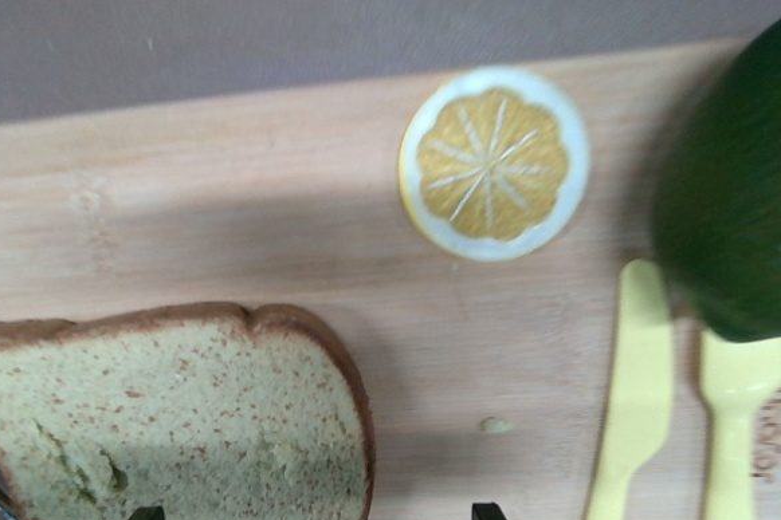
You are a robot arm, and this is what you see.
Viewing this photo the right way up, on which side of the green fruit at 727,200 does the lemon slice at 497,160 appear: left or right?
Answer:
left
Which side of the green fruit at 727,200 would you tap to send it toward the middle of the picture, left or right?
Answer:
right
